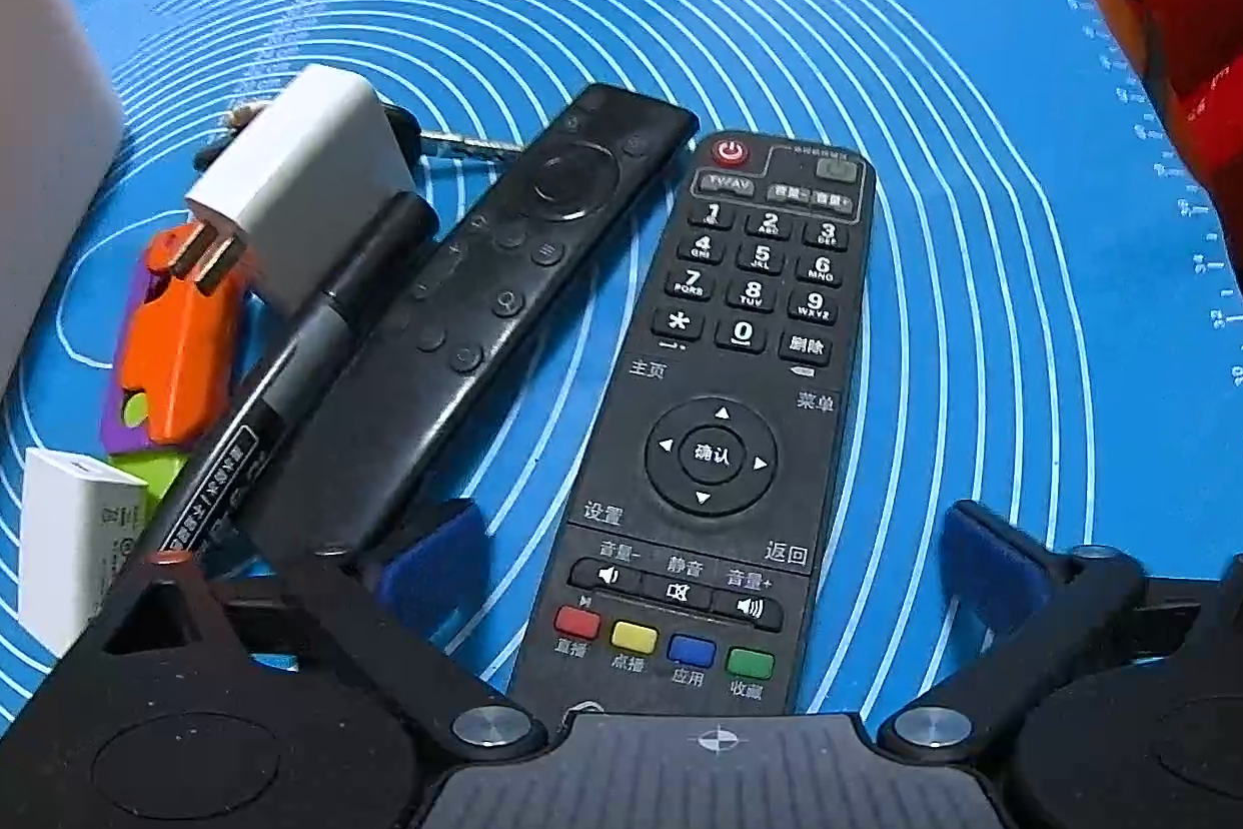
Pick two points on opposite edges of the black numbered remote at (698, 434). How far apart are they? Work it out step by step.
Physical size ≈ 4.9 cm
Endpoints: (598, 414), (838, 464)
Size in the image = √((838 − 598)² + (464 − 414)²) = 245 px
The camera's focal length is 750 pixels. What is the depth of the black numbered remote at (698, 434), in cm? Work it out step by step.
Distance = focal length × physical size ÷ size in the image = 750 × 4.9 ÷ 245 = 15.0 cm
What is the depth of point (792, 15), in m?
0.253
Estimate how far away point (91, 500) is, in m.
0.119
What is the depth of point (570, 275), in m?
0.178
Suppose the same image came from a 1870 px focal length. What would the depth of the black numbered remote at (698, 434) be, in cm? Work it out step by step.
Distance = focal length × physical size ÷ size in the image = 1870 × 4.9 ÷ 245 = 37.4 cm
